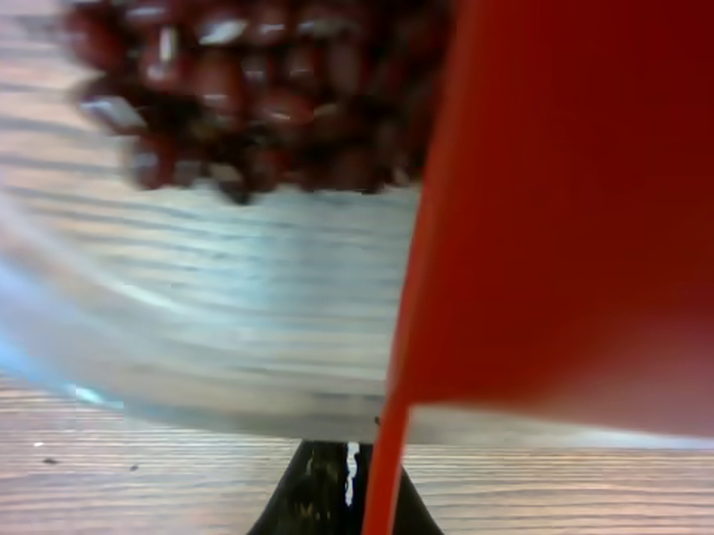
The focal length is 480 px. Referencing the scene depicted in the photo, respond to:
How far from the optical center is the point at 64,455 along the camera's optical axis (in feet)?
0.609

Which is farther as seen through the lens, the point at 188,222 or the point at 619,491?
the point at 619,491

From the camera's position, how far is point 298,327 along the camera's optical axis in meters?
0.145

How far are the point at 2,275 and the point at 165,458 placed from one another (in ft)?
0.315

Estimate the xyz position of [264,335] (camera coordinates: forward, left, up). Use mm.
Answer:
(147, 28, -21)

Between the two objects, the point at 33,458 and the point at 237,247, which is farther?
the point at 33,458

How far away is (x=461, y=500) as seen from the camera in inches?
8.30

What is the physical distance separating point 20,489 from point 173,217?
6.46 inches

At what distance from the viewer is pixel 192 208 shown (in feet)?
0.389

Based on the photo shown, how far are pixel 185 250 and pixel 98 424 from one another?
9.1cm

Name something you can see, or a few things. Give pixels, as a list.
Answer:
- red scoop (631, 208)

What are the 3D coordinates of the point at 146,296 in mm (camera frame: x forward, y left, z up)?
(135, 59, -8)

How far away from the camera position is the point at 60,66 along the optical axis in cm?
9.7

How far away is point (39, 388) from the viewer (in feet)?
0.528

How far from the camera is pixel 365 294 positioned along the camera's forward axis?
13.7 centimetres

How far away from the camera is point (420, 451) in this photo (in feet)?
0.615

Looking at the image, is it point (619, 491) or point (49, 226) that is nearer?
point (49, 226)

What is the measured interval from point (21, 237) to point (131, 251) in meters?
0.027
